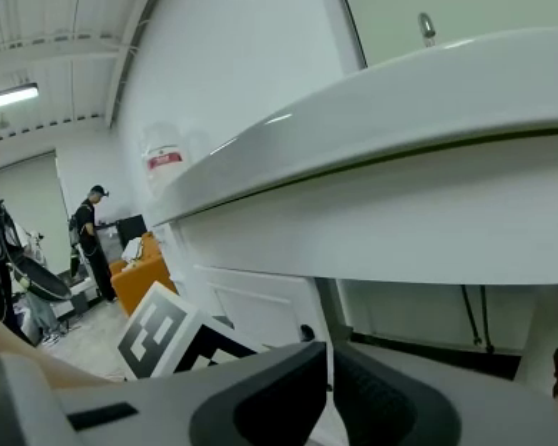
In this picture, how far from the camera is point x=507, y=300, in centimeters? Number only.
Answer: 35.6
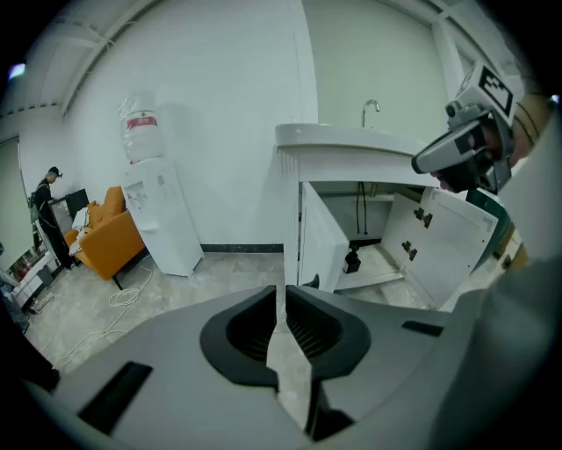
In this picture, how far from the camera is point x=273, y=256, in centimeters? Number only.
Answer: 104.9
